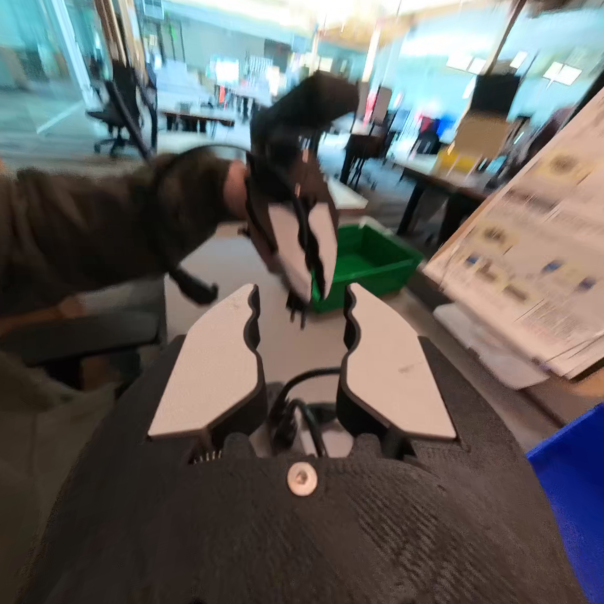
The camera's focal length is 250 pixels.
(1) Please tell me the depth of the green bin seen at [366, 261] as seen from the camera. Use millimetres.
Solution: 761 millimetres.
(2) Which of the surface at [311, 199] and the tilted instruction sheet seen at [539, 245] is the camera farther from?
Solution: The tilted instruction sheet seen at [539, 245].
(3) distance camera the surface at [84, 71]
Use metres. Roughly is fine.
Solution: 4.35 metres.
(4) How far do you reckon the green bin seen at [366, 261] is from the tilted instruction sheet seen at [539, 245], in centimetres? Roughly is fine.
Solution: 39 centimetres.
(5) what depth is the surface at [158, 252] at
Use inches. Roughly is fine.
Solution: 12 inches.
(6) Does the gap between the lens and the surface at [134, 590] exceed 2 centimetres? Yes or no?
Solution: Yes.
